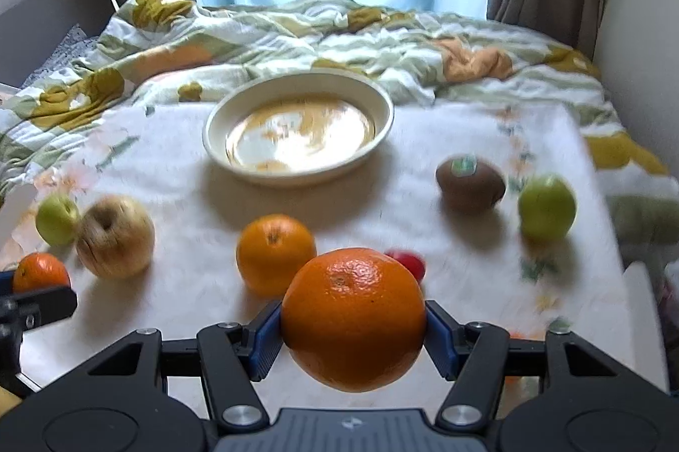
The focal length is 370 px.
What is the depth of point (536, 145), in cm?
37.0
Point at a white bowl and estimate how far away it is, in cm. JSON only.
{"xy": [352, 88], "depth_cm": 41.3}
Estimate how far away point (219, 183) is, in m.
0.35
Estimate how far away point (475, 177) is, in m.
0.28
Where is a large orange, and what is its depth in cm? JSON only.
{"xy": [352, 309], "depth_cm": 11.1}
